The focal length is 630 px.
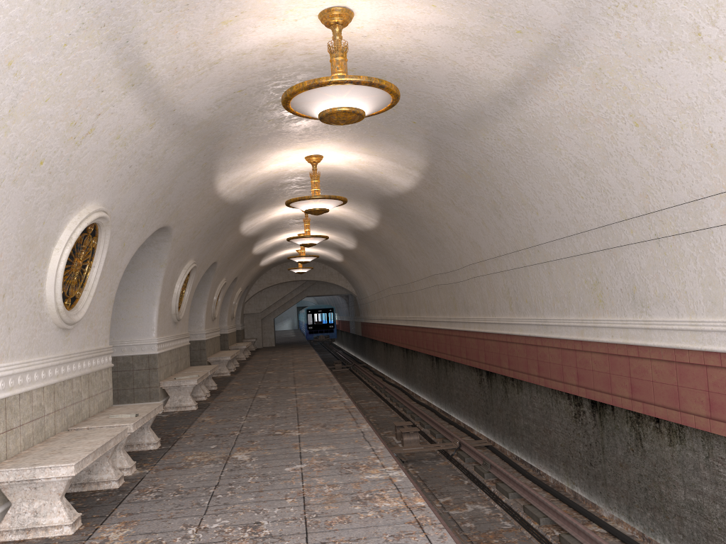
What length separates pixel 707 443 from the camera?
5401 millimetres

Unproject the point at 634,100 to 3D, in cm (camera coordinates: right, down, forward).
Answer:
(212, -135, 492)

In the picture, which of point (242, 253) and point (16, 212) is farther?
point (242, 253)

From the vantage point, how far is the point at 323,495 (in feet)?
16.7

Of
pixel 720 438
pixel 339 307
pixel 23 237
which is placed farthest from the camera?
pixel 339 307

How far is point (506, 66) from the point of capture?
224 inches

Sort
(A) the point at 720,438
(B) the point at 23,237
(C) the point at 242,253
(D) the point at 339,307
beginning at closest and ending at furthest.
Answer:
1. (B) the point at 23,237
2. (A) the point at 720,438
3. (C) the point at 242,253
4. (D) the point at 339,307

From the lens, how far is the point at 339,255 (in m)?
23.8

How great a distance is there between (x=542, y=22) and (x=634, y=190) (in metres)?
1.78

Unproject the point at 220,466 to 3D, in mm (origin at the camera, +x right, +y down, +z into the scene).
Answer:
(-1423, 1949, 6295)

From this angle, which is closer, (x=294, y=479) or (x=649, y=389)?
(x=294, y=479)

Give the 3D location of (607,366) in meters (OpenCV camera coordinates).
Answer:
(2.66, 1.03, 6.84)

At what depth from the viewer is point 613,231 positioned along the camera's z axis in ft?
20.5

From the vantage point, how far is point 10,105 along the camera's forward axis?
389 centimetres

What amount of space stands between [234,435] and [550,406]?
168 inches

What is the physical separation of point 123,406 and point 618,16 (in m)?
6.49

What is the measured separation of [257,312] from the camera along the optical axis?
97.6ft

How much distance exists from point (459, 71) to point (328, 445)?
4.20 metres

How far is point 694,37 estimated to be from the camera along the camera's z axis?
13.2 ft

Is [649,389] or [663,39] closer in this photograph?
[663,39]

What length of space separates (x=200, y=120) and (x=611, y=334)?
4946 millimetres

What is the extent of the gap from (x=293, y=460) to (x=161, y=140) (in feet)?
11.6

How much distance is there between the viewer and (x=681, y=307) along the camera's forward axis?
5.46 meters
